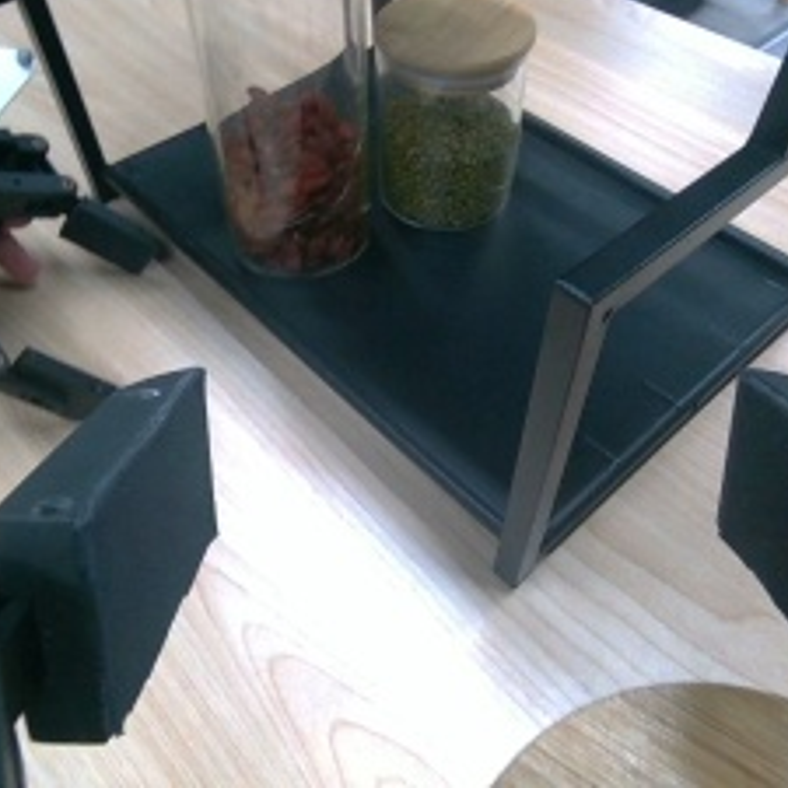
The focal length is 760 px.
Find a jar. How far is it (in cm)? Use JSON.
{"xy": [278, 1], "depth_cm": 24.8}
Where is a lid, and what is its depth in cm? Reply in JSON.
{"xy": [453, 36], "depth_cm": 30.8}
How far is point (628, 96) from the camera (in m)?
0.462
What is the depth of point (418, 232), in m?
0.361
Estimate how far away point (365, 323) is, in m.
0.324
